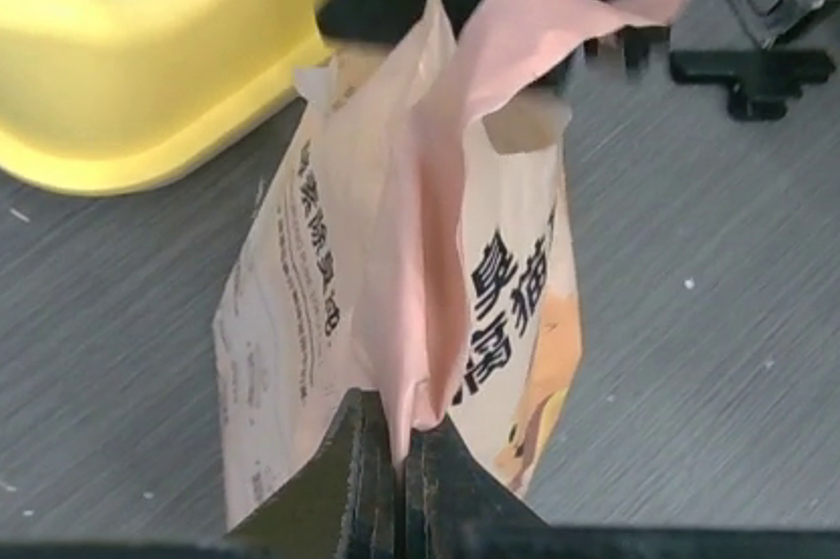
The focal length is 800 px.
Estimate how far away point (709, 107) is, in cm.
46.3
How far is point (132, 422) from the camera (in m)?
0.388
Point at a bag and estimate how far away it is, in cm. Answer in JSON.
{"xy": [404, 271], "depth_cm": 12.4}
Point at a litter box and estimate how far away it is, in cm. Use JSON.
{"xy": [85, 93], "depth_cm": 28.1}
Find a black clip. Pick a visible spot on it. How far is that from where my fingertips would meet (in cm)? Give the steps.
Where the fingertips would meet: at (395, 408), depth ≈ 14.9 cm
Black clip: at (764, 79), depth ≈ 45.7 cm
Forward = object depth - fingertip depth = 45.7 - 14.9 = 30.8 cm
Right of the fingertips ≈ 20.7 cm
Down from the fingertips ≈ -15.3 cm
Distance = √(forward² + right² + down²) = √(30.8² + 20.7² + (-15.3)²) = 40.1 cm
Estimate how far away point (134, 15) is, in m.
0.273
